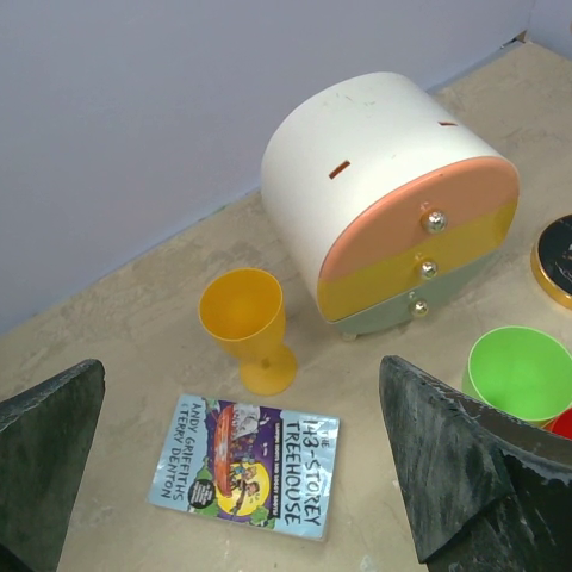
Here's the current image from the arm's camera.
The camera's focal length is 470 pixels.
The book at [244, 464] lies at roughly 20 in from the camera.
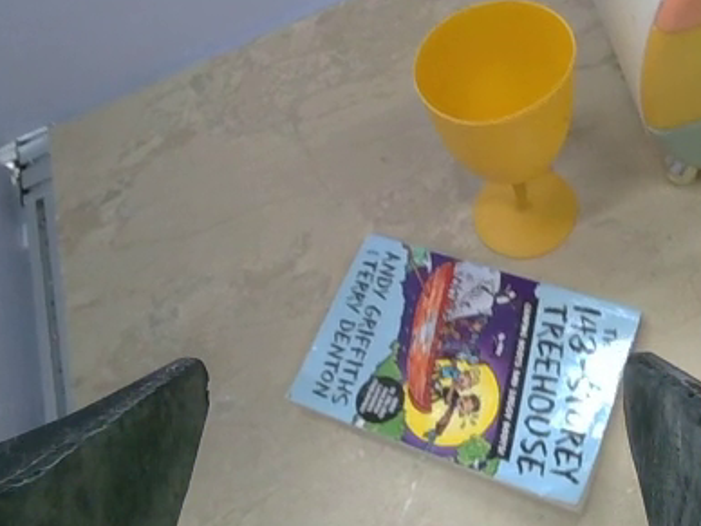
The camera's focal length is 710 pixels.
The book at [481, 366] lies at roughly 18 in from the camera.
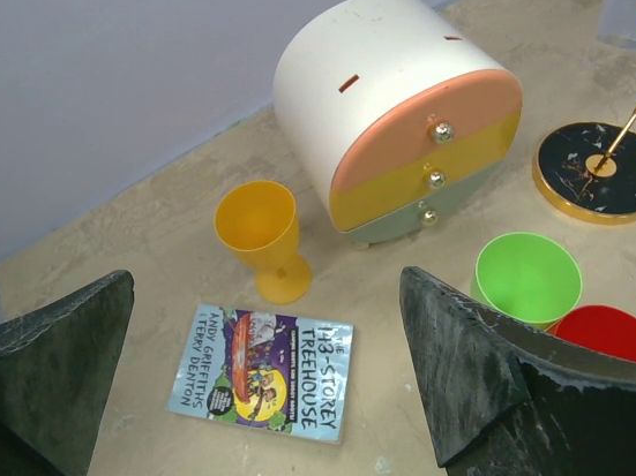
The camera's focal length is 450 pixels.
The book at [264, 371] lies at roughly 20 in from the camera.
